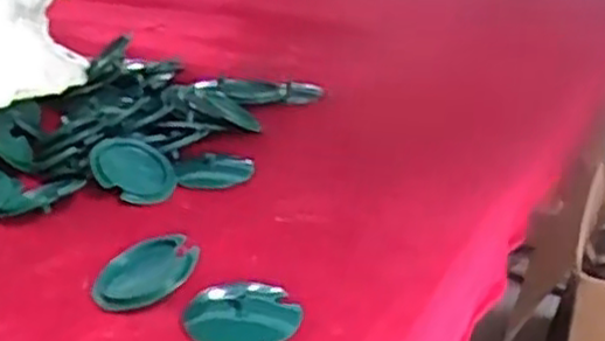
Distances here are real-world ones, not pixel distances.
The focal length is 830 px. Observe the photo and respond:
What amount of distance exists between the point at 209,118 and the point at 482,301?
0.321 metres

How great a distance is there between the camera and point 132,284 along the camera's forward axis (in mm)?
560

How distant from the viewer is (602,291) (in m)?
1.309

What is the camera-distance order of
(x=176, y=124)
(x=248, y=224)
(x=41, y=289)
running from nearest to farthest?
1. (x=41, y=289)
2. (x=248, y=224)
3. (x=176, y=124)

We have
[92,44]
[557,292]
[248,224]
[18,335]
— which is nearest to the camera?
[18,335]

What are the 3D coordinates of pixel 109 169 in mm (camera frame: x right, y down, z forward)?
(-165, 0, 704)

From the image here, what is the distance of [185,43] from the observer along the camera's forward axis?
1.217m

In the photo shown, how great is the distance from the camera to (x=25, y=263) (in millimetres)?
610

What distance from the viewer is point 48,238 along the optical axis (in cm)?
64.0

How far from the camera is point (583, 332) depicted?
1.319 m

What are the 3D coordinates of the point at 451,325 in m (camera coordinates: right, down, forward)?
(0.114, 0.119, 0.646)

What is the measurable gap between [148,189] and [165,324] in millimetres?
186

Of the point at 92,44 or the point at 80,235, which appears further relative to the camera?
the point at 92,44

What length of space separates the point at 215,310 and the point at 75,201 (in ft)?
0.603

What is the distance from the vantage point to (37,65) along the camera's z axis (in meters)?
0.821

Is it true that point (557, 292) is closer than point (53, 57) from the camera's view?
No

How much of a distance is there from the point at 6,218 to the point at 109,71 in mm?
315

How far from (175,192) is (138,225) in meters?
0.074

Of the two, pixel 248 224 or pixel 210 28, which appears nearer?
pixel 248 224

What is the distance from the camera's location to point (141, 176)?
714mm

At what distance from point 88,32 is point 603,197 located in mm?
1158

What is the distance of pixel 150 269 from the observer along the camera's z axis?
56.8 centimetres

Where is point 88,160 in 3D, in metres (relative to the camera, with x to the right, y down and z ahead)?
(-0.186, -0.009, 0.715)
